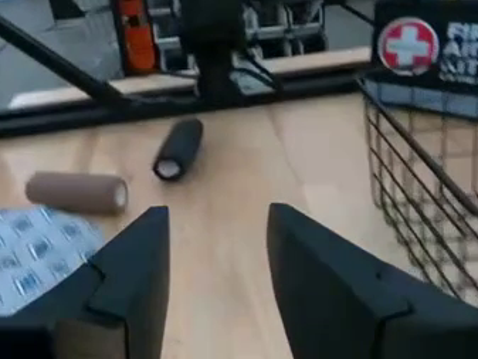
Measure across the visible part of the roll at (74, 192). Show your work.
True size ≈ 11.0 cm
Opposite edges: (25, 190), (126, 195)
Size in the image = √((126 - 25)² + (195 - 190)²) = 101 px
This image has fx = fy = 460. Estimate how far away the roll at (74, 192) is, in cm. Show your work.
Depth = focal length · true size / size in the image = 460 · 11.0 / 101 = 50.1 cm
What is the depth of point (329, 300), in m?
0.072
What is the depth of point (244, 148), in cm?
54.7
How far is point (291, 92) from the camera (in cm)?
64.1
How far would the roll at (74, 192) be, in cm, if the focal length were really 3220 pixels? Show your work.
Depth = focal length · true size / size in the image = 3220 · 11.0 / 101 = 350.7 cm
